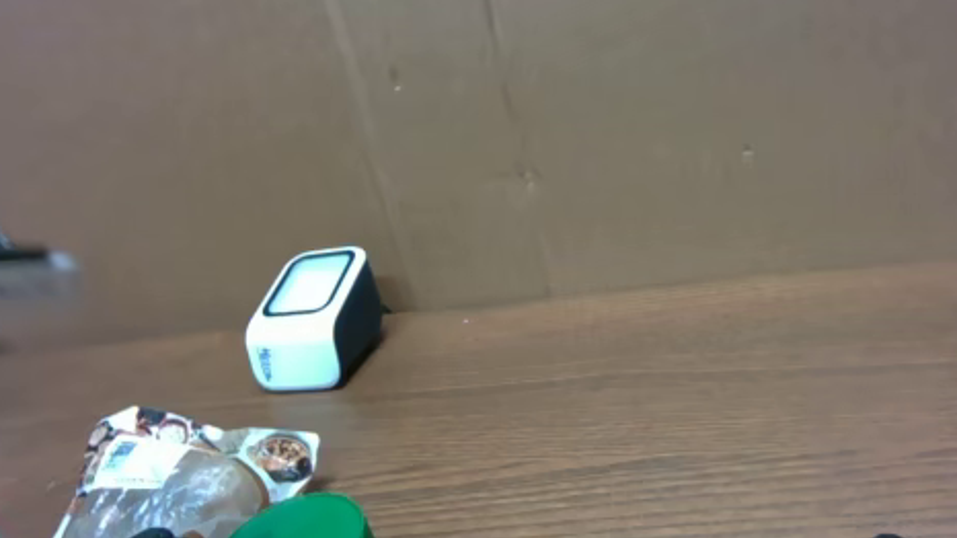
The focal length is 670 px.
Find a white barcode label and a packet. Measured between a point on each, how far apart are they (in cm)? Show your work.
White barcode label: at (140, 458), depth ≈ 41.0 cm
Packet: at (181, 475), depth ≈ 40.0 cm
Gap in the image plane ≈ 3.2 cm
Depth gap = 41.0 - 40.0 = 1.0 cm
Total distance = sqrt(gap in the image plane^2 + depth gap^2) = sqrt(3.2^2 + 1.0^2) = 3.4 cm
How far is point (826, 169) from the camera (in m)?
0.551
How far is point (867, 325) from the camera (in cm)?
49.3
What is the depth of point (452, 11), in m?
0.562
